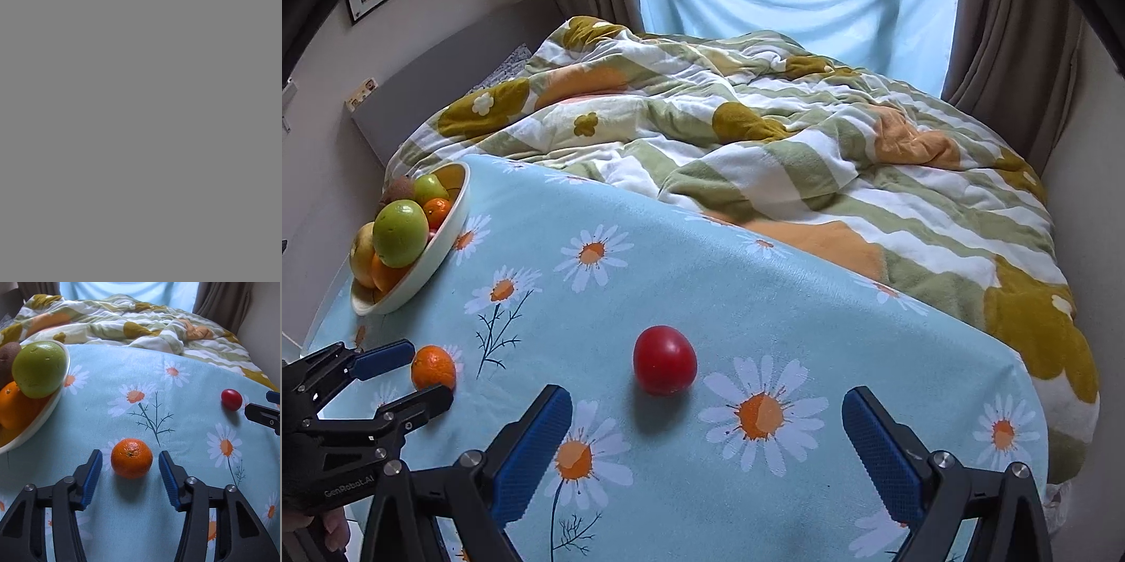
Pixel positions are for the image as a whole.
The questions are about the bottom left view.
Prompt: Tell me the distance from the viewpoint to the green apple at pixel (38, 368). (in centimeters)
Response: About 9.0 centimeters

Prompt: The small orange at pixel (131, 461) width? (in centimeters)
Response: About 3.5 centimeters

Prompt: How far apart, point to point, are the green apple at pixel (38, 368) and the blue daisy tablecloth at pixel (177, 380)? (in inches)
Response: About 6.8 inches

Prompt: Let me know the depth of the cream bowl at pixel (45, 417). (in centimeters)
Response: About 12.2 centimeters

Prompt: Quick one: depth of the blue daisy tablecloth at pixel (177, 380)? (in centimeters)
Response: About 18.9 centimeters

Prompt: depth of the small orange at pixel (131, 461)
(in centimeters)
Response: About 10.5 centimeters

